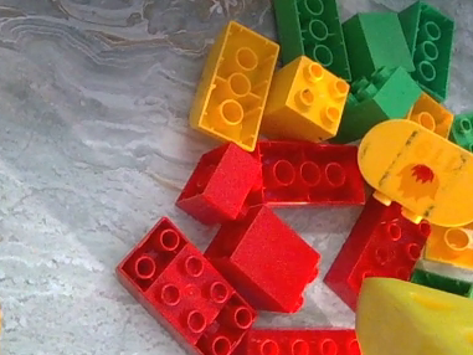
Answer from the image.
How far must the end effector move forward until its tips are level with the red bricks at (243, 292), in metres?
0.101 m
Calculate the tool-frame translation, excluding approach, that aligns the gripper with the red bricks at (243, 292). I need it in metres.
Right by 0.032 m, down by 0.095 m
